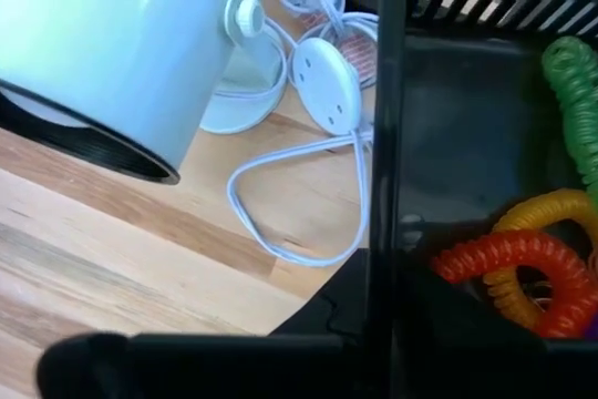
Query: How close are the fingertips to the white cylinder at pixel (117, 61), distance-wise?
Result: 125 mm
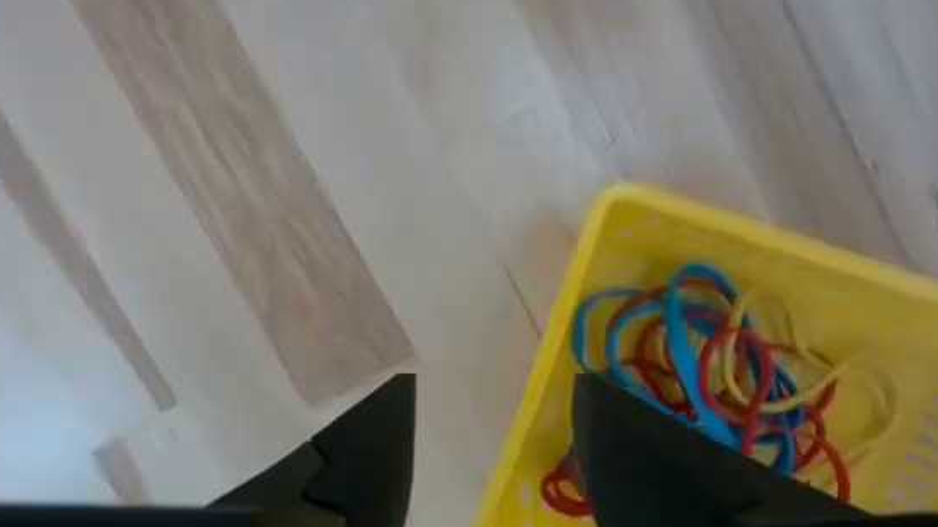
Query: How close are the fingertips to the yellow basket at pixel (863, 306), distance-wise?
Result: 145 mm
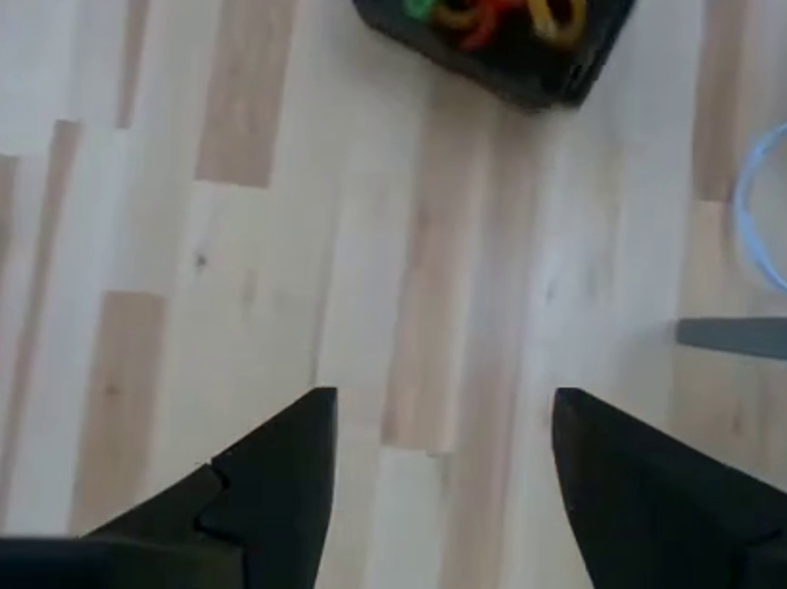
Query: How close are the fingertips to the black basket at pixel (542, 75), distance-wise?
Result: 311 mm
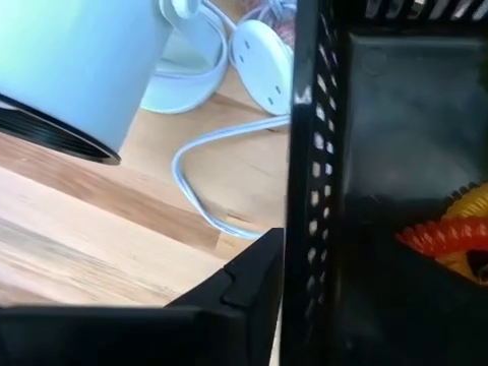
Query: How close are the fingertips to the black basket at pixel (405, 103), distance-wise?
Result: 56 mm
